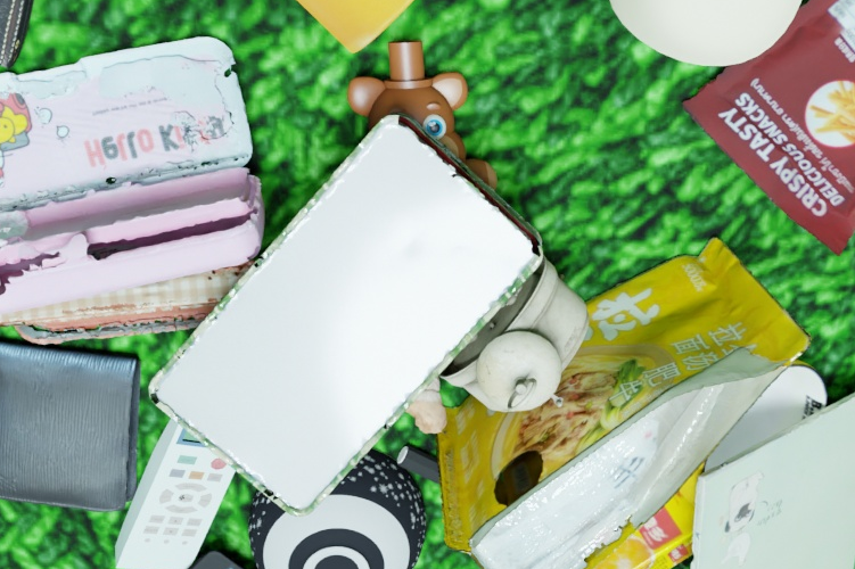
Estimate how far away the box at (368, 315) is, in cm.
56.6
